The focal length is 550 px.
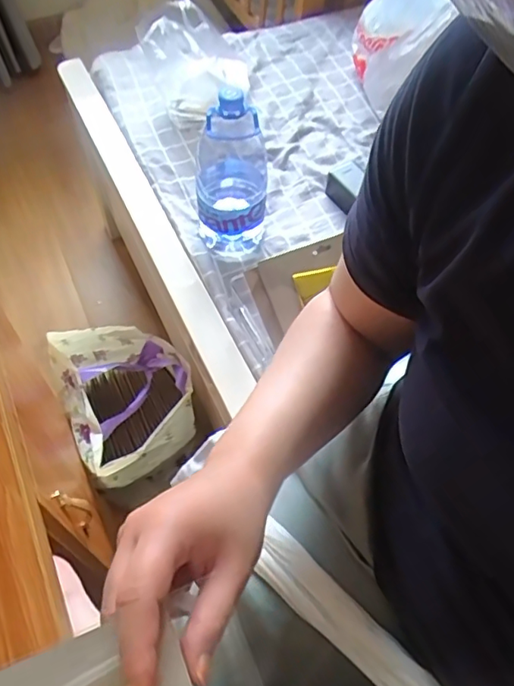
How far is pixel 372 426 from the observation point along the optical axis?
1.737 feet

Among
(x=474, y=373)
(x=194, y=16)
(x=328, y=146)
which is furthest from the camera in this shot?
(x=328, y=146)

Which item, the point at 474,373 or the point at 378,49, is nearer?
the point at 474,373

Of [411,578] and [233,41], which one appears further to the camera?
[233,41]

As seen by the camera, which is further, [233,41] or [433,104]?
[233,41]

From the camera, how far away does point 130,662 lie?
0.777 feet

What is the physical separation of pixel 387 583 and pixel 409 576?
0.019m

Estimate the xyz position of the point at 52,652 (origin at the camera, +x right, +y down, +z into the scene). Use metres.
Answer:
(-0.094, 0.143, 0.252)

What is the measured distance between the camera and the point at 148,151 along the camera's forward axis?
912 millimetres

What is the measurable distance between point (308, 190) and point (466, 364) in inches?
26.11

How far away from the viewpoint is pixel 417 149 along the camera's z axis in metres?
0.278

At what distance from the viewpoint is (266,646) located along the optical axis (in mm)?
433

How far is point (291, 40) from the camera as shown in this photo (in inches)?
43.30

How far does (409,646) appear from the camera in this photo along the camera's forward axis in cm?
42.2

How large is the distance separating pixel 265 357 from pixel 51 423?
38.1cm

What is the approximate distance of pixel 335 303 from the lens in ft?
1.484

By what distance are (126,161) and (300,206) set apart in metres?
0.531

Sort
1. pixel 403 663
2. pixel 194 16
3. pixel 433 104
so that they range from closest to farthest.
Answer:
pixel 433 104, pixel 403 663, pixel 194 16

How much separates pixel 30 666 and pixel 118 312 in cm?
136.1

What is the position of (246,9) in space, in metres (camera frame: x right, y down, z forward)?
(-0.026, -0.837, 1.376)

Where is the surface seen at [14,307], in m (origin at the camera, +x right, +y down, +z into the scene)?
(-0.596, -0.086, 1.343)

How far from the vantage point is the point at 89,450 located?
0.872 metres

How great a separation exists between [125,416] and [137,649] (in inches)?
26.91
